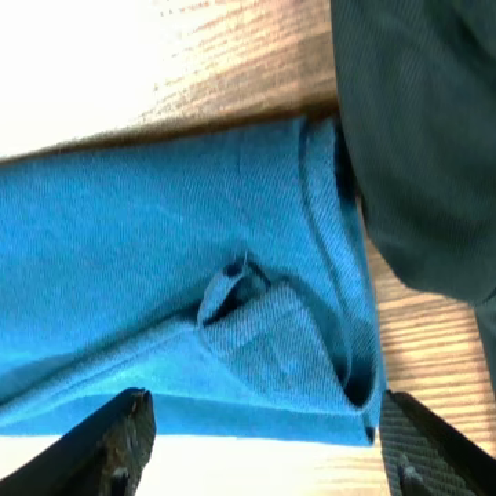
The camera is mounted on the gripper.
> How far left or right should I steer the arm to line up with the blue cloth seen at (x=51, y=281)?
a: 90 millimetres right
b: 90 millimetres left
b
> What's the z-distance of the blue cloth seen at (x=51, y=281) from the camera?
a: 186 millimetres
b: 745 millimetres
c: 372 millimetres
a
